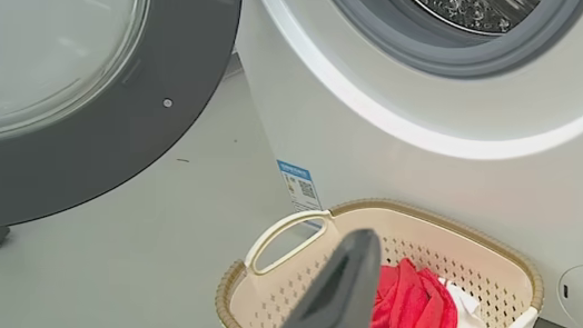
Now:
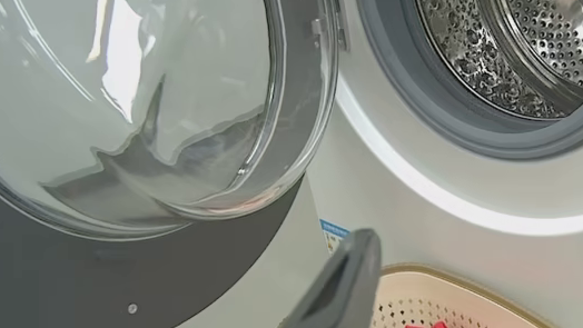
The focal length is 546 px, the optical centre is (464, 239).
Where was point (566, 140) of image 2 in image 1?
[522, 50]
